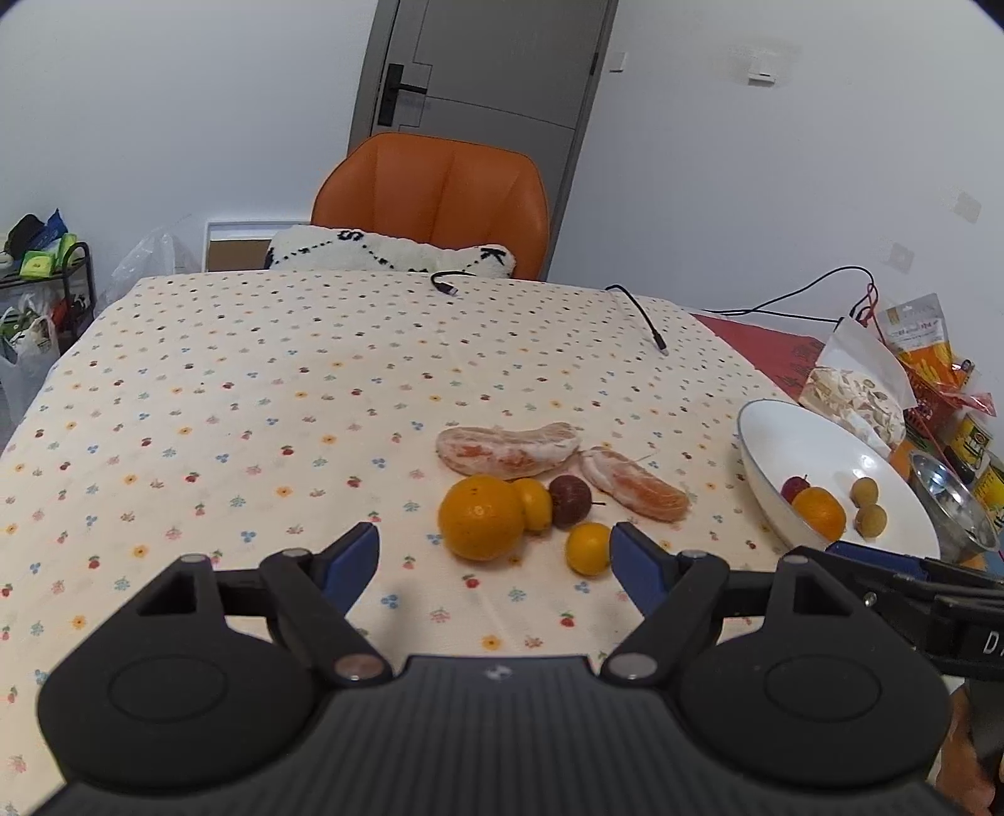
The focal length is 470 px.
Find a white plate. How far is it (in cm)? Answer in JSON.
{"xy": [779, 440], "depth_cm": 33.5}
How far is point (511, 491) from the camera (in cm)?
20.8
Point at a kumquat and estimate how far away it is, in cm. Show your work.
Location: (535, 504)
Edge pixels: (528, 478), (543, 531)
Span in pixels = sqrt((543 - 528)^2 + (531 - 478)^2) = 55 px
True span: about 2.7 cm
Depth = focal length * true span / span in pixels = 470 * 2.7 / 55 = 23.1 cm
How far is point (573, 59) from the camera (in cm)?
138.8
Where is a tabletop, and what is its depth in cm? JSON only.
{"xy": [251, 390], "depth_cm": 27.5}
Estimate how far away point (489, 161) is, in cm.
86.0
